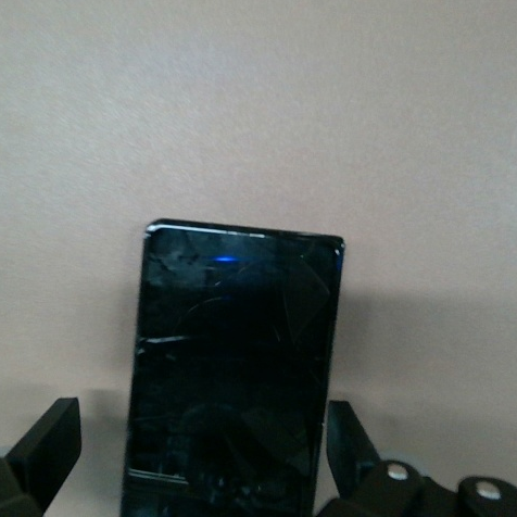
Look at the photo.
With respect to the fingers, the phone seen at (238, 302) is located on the right.
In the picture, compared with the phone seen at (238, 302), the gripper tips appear lower.
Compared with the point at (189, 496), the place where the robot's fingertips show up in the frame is higher.
